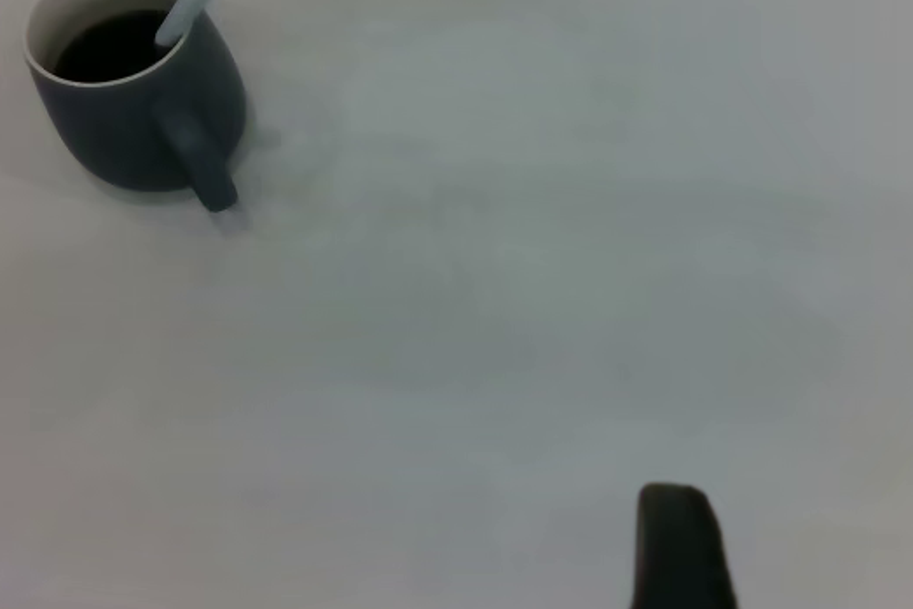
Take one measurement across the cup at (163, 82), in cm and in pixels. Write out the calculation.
Real span ≈ 9.5 cm
Edge pixels: (59, 135), (228, 51)
Span in the image = √((228 - 59)² + (135 - 51)²) = 189 px
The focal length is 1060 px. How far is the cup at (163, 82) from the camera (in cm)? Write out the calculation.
Depth = focal length × real span / span in the image = 1060 × 9.5 / 189 = 53.3 cm
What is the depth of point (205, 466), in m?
0.485
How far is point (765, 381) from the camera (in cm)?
50.4
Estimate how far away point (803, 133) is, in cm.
57.3
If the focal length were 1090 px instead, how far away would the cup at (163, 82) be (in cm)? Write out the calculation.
Depth = focal length × real span / span in the image = 1090 × 9.5 / 189 = 54.8 cm
